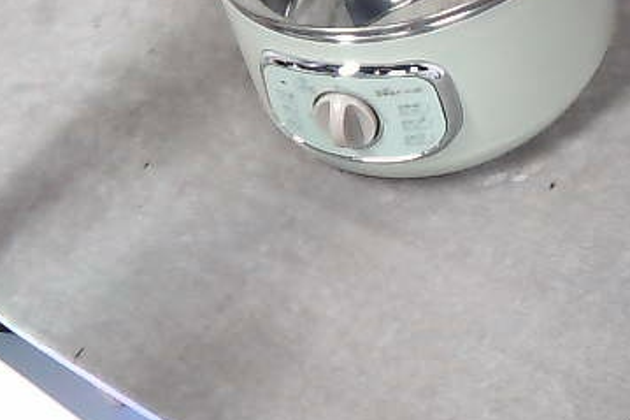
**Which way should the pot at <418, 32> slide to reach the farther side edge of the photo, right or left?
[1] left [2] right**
[1]

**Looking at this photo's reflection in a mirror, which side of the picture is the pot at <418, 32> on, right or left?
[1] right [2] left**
[2]

